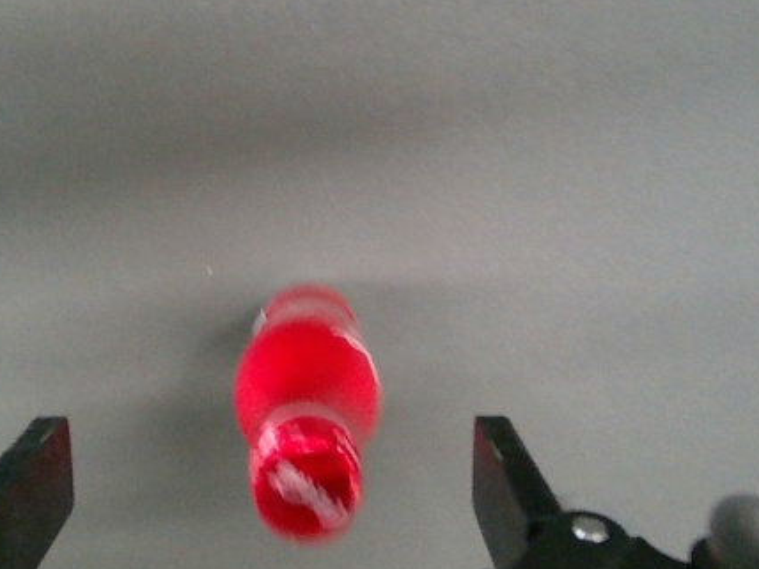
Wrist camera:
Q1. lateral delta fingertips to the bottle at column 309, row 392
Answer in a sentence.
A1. In the left-right direction, the bottle at column 309, row 392 is displaced from the claw by 10 millimeters to the right.

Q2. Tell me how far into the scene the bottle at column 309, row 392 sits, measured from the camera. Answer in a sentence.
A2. Along the camera's viewing axis, the bottle at column 309, row 392 is 204 millimeters out.

